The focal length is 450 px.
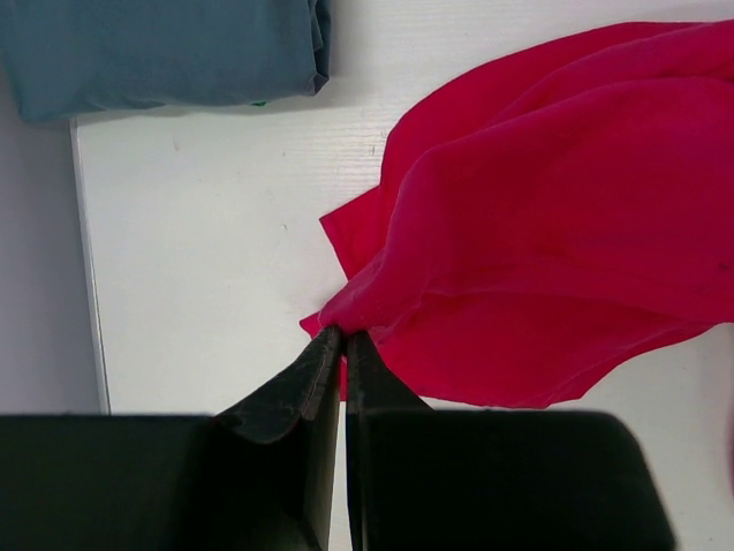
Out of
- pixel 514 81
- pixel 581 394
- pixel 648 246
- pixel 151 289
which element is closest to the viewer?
pixel 648 246

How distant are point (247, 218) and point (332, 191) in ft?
0.25

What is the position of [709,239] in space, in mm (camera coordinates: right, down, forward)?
(171, -18, 225)

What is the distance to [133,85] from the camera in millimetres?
290

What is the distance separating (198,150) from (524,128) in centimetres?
25.2

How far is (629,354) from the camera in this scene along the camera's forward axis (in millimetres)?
279

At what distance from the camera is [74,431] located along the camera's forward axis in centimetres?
3.4

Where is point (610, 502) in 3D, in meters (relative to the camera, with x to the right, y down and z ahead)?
(0.017, 0.016, 0.031)

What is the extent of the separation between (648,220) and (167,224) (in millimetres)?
346

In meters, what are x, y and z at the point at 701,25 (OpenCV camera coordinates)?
(0.159, -0.119, 0.216)

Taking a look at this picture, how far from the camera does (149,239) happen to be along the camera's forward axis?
1.271 feet

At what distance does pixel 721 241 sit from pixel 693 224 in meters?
0.02

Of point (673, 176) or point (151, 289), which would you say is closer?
point (673, 176)

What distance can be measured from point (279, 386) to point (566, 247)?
19.3 cm

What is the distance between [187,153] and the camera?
1.178ft

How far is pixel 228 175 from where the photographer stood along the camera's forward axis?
13.89 inches

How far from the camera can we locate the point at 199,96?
0.926 ft

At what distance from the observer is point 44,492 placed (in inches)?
1.21

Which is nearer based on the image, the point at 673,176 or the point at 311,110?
the point at 673,176

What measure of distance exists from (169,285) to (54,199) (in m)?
0.15

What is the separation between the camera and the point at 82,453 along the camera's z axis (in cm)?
3.3

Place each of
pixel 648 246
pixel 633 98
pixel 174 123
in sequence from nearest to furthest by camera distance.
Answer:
pixel 633 98, pixel 648 246, pixel 174 123

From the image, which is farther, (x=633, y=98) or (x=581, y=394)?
(x=581, y=394)
